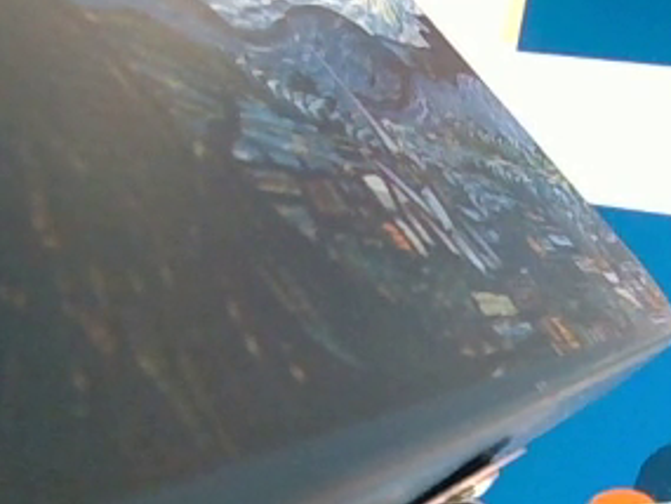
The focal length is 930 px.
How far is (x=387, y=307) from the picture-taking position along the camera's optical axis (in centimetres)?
7.9

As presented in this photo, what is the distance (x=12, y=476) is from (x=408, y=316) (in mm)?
45

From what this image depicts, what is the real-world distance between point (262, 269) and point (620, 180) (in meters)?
0.668

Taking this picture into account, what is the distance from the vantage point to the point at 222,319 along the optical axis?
0.062 meters

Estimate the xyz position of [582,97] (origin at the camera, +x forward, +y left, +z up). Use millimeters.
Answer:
(722, -182, 112)

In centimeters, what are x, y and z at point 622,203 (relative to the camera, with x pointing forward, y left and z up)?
(69.6, -20.6, 3.3)

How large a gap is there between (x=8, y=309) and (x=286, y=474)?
20mm

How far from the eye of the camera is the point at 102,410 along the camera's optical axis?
1.92 inches

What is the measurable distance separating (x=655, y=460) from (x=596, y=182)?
0.204 m

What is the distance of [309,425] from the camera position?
0.200 feet

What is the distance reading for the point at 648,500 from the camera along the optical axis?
638 millimetres

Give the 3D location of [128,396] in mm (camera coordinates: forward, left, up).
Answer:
(51, 12, -8)

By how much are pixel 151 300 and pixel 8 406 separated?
0.57 inches

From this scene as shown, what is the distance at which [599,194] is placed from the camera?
2.298 feet

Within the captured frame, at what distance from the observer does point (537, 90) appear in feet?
2.386

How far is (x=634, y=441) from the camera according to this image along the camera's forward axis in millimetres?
650

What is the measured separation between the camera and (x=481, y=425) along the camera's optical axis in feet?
0.269
